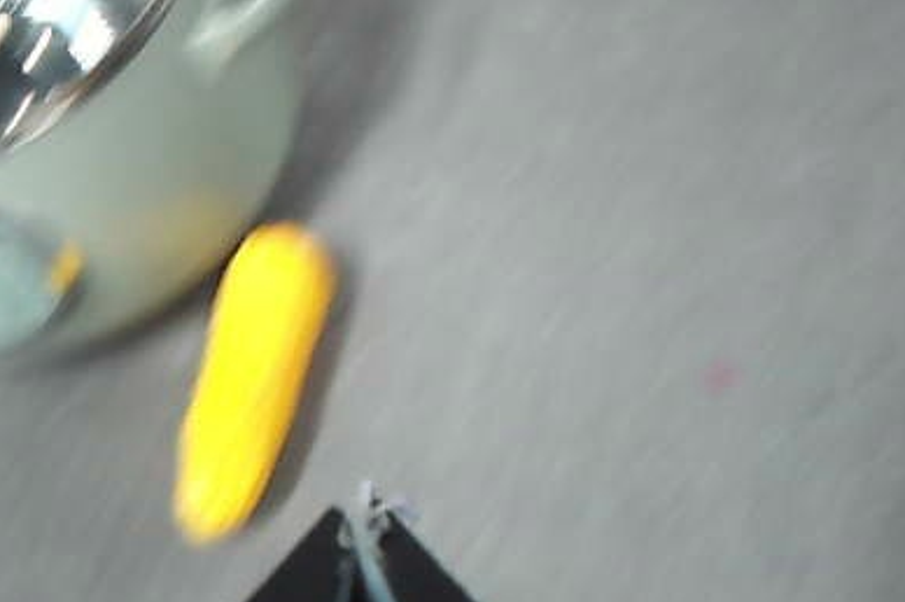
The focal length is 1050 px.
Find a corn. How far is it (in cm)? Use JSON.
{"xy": [274, 295], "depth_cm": 42.5}
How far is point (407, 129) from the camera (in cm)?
49.8
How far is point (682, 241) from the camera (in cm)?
43.1
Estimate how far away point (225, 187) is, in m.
0.440
